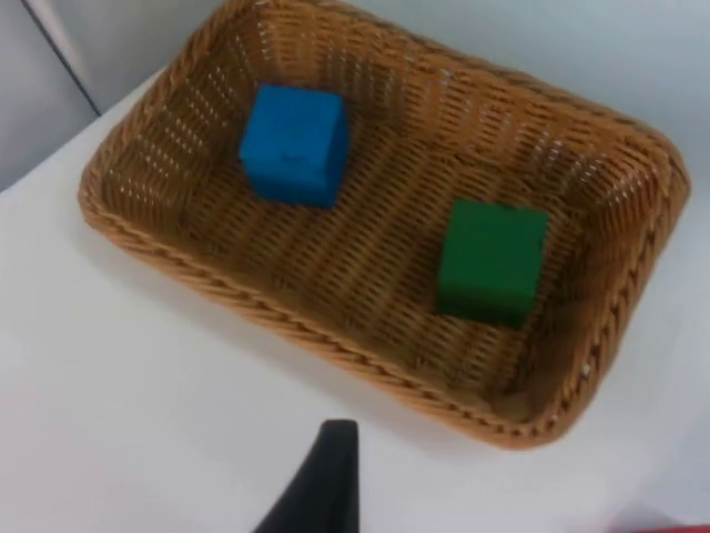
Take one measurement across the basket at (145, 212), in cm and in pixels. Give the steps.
True size ≈ 29.4 cm
Edges: (146, 92), (632, 314)
Size in the image = √((632 − 146)² + (314 − 92)²) = 534 px
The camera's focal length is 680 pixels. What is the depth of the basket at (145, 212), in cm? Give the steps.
Depth = focal length × true size ÷ size in the image = 680 × 29.4 ÷ 534 = 37.4 cm
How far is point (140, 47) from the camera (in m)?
0.497
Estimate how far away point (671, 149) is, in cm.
36.2
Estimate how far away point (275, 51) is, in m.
0.448
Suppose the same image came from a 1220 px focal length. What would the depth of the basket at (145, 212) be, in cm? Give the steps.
Depth = focal length × true size ÷ size in the image = 1220 × 29.4 ÷ 534 = 67.2 cm
